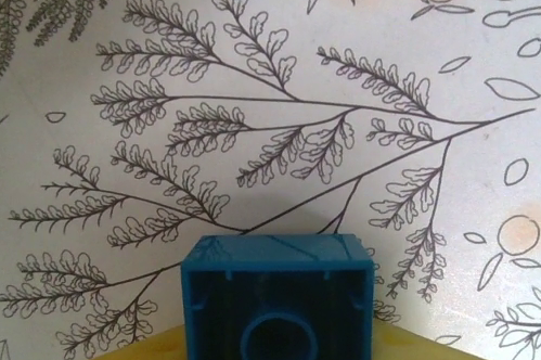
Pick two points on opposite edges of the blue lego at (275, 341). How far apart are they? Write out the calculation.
Real span ≈ 3.2 cm
Edge pixels: (187, 341), (370, 341)
Span in pixels = 370 - 187 = 183 px
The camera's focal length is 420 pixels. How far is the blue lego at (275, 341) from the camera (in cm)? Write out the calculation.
Distance = focal length · real span / span in pixels = 420 · 3.2 / 183 = 7.3 cm
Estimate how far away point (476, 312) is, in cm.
9.4
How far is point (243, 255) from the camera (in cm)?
7.5
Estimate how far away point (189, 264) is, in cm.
7.1
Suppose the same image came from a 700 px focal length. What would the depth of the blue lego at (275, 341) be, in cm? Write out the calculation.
Distance = focal length · real span / span in pixels = 700 · 3.2 / 183 = 12.2 cm
